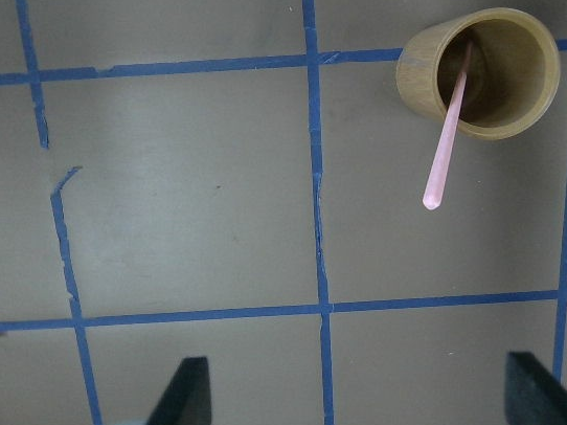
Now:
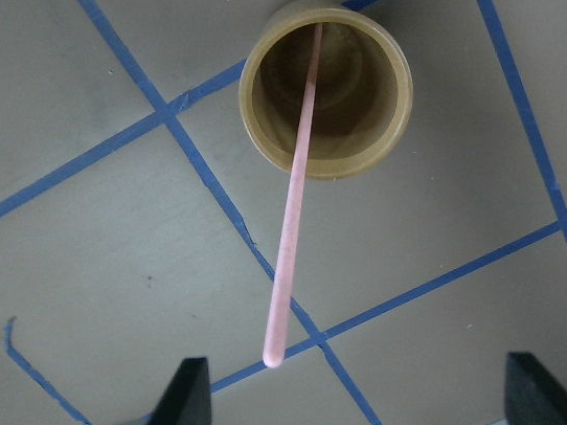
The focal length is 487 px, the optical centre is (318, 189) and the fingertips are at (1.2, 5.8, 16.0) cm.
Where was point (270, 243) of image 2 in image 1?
[331, 204]
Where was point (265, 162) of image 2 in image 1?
[365, 136]
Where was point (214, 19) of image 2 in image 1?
[388, 10]
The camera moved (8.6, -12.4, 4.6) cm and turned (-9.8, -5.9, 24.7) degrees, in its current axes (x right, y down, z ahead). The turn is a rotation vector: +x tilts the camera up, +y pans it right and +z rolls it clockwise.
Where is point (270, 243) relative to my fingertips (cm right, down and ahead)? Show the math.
Match in image 1: (331, 204)
Lens distortion: small
Without the rotation = (331, 204) rotated by (9.8, 5.9, -24.7) degrees = (368, 105)
Disparity in y = 105 − 243 = -138 px
Pixels from centre = 105 − 189 = -84 px
Depth = (focal length × move down − pixels from centre × move ahead) ÷ disparity = (487 × (-12.4) − (-84) × 4.6) ÷ (-138) = (-6038.8 − (-386.4)) ÷ (-138) = -5652.4 ÷ (-138) = 41.0 cm
Right of the camera = (x − centre x) × depth ÷ focal length = (270 − 318) × 41.0 ÷ 487 = -4.0 cm
Down from the camera = (y − centre y) × depth ÷ focal length = (243 − 189) × 41.0 ÷ 487 = 4.5 cm
Offset = (right, down, depth) − fingertips = (-4.0, 4.5, 41.0) − (1.2, 5.8, 16.0) = (-5.2, -1.3, 25.0) cm
Is that point where the fingertips would close? no
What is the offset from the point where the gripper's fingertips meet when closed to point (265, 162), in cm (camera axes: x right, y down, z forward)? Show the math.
Match in image 1: (365, 136)
Lens distortion: small
Without the rotation = (365, 136) rotated by (9.8, 5.9, -24.7) degrees = (371, 24)
Disparity in y = 24 − 162 = -138 px
Pixels from centre = 24 − 189 = -165 px
Depth = (focal length × move down − pixels from centre × move ahead) ÷ disparity = (487 × (-12.4) − (-165) × 4.6) ÷ (-138) = (-6038.8 − (-759)) ÷ (-138) = -5279.8 ÷ (-138) = 38.3 cm
Right of the camera = (x − centre x) × depth ÷ focal length = (265 − 318) × 38.3 ÷ 487 = -4.2 cm
Down from the camera = (y − centre y) × depth ÷ focal length = (162 − 189) × 38.3 ÷ 487 = -2.1 cm
Offset = (right, down, depth) − fingertips = (-4.2, -2.1, 38.3) − (1.2, 5.8, 16.0) = (-5.4, -7.9, 22.3) cm
Is that point where the fingertips would close? no
